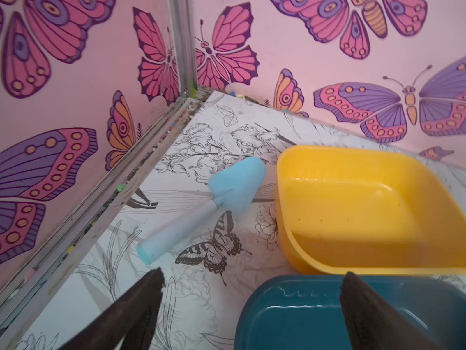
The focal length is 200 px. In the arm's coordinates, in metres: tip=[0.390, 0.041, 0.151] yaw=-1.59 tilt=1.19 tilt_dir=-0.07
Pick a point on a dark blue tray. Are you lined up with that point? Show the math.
Dark blue tray: pixel (291, 316)
Going straight down, the gripper lands at: (236, 322)
Error right in the picture ~ 0.060 m
Error up in the picture ~ 0.005 m
Picture right, in the arm's axes = (cos(yaw), sin(yaw)) = (cos(-1.59), sin(-1.59)) = (-0.019, -1.000)
Picture up, in the arm's axes = (-sin(yaw), cos(yaw)) = (1.000, -0.019)
Move = error right * picture right + error up * picture up = 0.060 * (-0.019, -1.000) + 0.005 * (1.000, -0.019) = (0.004, -0.060) m
New position = tip + move = (0.390, 0.041) + (0.004, -0.060) = (0.394, -0.019) m
Distance to move = sqrt(0.004**2 + (-0.060)**2) = 0.060 m
Lined up (within 0.02 m)? 0.060 >= 0.02, so no
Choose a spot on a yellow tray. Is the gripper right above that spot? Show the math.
Yellow tray: pixel (369, 215)
Going straight down, the gripper lands at: (236, 322)
Error right in the picture ~ 0.198 m
Error up in the picture ~ 0.126 m
Picture right, in the arm's axes = (cos(yaw), sin(yaw)) = (cos(-1.59), sin(-1.59)) = (-0.019, -1.000)
Picture up, in the arm's axes = (-sin(yaw), cos(yaw)) = (1.000, -0.019)
Move = error right * picture right + error up * picture up = 0.198 * (-0.019, -1.000) + 0.126 * (1.000, -0.019) = (0.122, -0.200) m
New position = tip + move = (0.390, 0.041) + (0.122, -0.200) = (0.512, -0.159) m
Distance to move = sqrt(0.122**2 + (-0.200)**2) = 0.234 m
Lined up (within 0.02 m)? 0.234 >= 0.02, so no
